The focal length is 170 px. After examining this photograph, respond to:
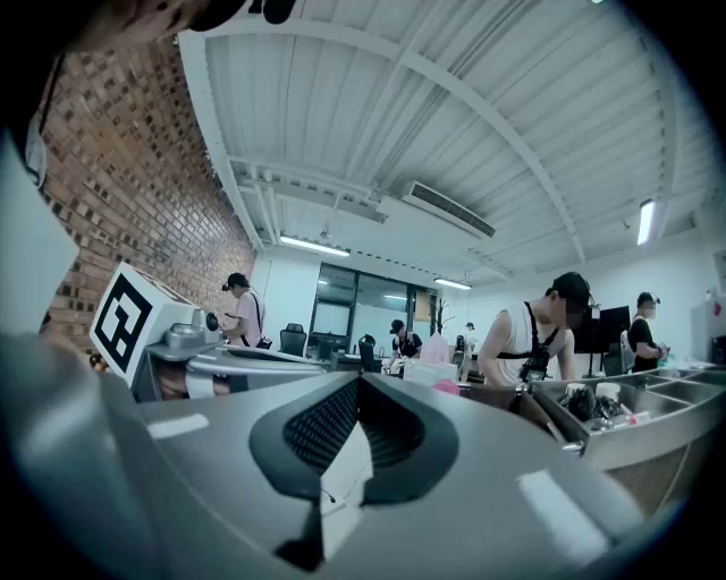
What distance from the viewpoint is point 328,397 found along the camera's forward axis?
73 mm

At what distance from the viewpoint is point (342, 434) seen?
0.080 metres

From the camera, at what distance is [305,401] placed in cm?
6.5
